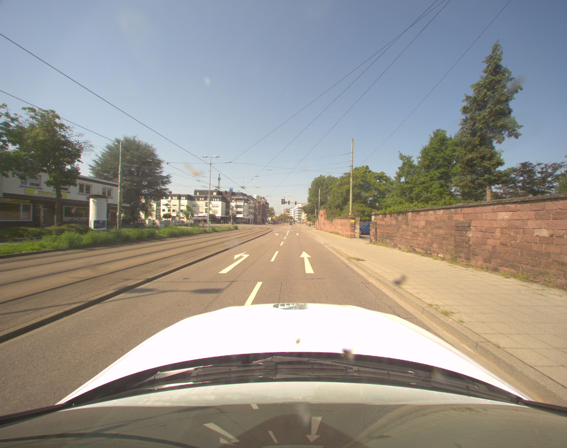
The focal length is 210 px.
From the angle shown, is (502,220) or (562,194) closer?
(562,194)

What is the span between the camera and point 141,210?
48.2 meters

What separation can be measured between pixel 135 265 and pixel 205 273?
292cm

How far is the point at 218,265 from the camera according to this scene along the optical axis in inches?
315

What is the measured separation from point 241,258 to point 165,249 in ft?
16.8

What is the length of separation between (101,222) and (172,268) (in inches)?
911

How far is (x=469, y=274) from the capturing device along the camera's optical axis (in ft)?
18.7

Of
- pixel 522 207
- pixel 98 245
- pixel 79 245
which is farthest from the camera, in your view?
pixel 98 245

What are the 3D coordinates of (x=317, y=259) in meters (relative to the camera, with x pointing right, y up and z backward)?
(1.21, -1.51, -8.71)

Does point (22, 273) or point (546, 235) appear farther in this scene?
point (22, 273)

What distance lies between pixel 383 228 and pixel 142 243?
51.5 feet

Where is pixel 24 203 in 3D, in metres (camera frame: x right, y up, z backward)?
(-29.35, 2.11, -23.65)

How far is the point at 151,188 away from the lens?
49.7 metres

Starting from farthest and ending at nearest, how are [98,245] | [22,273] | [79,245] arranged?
[98,245] > [79,245] > [22,273]

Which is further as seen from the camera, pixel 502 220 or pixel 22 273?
pixel 22 273

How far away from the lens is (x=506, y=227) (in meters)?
5.47

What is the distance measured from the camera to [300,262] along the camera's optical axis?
829cm

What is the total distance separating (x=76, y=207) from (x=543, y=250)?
42.6 m

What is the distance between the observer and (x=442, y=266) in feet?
22.0

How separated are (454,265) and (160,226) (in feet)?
127

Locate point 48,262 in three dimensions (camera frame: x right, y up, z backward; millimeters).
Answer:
(-8685, -1423, -7699)

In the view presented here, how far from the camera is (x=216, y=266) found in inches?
302

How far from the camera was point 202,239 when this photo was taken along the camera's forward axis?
59.5ft
